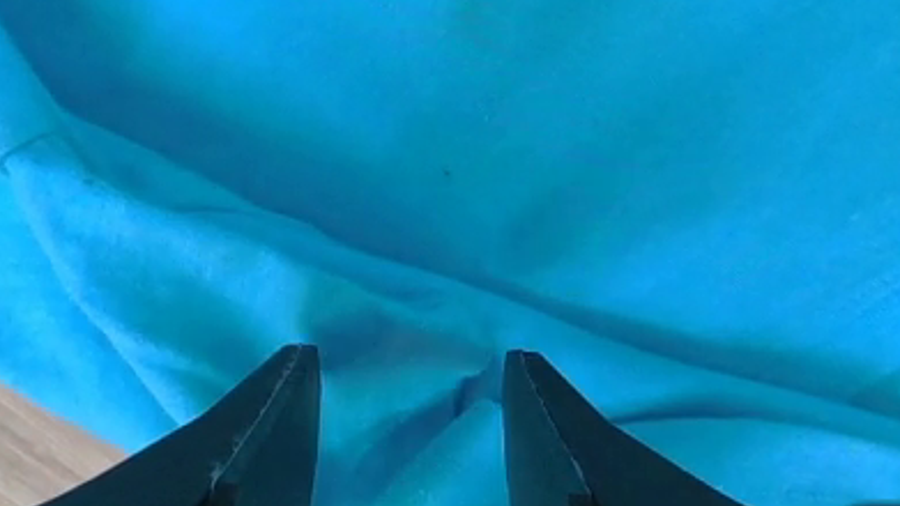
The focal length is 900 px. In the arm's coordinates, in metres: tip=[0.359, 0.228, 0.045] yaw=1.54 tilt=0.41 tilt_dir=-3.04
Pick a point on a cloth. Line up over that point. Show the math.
Cloth: at (420, 330)
Where the gripper would land: (410, 332)
Error right in the image ≈ 0.002 m
Error up in the image ≈ -0.001 m
Image right, in the arm's axes = (cos(yaw), sin(yaw)) = (cos(1.54), sin(1.54)) = (0.031, 1.000)
Image up, in the arm's axes = (-sin(yaw), cos(yaw)) = (-1.000, 0.031)
Move = error right * image right + error up * image up = 0.002 * (0.031, 1.000) + (-0.001) * (-1.000, 0.031) = (0.001, 0.002) m
Goal = tip + move = (0.359, 0.228) + (0.001, 0.002) = (0.360, 0.230) m
Distance to move = sqrt(0.001^2 + 0.002^2) = 0.002 m
Already lined up (within 0.02 m)? 0.002 < 0.02, so yes
